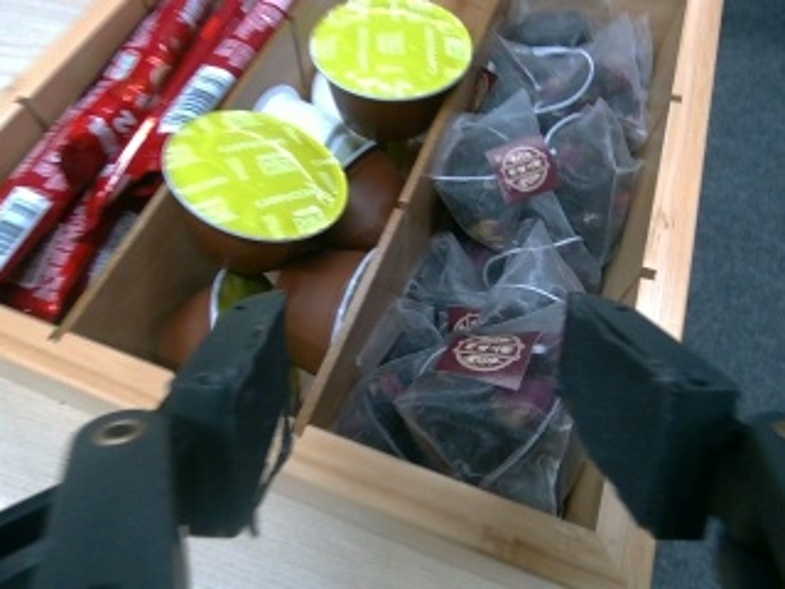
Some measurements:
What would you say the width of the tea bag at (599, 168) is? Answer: 2.8 cm
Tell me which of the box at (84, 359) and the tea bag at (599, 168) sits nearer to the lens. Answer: The box
